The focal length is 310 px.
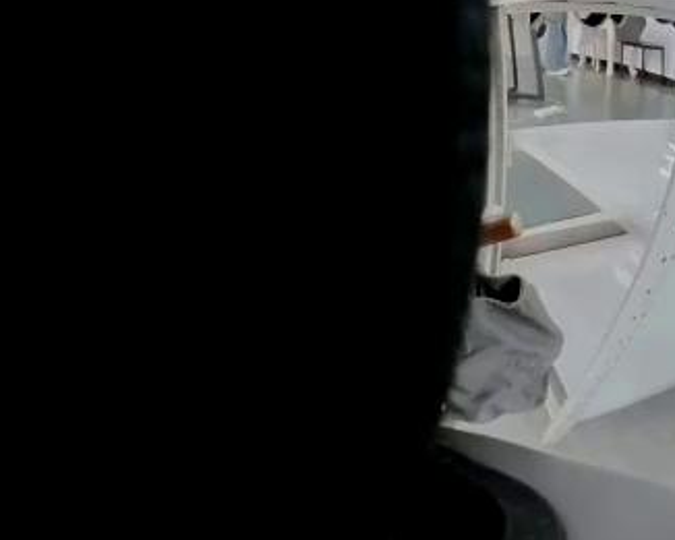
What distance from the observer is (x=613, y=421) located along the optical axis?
0.627 meters

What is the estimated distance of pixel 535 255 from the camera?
1033 mm

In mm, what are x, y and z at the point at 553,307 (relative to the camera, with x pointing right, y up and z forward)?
(672, -115, 856)

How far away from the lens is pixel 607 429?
0.619 meters

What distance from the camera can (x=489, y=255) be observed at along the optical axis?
3.353 ft

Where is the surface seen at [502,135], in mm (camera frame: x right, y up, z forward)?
(441, 362, 746)

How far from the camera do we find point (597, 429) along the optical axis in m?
0.632

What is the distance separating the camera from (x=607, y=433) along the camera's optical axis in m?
0.614

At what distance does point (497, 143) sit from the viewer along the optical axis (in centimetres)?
76.6

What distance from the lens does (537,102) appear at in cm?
196.3

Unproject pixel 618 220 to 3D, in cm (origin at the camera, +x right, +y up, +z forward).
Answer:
(47.3, 8.5, 42.1)

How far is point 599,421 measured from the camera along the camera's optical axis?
2.088 ft
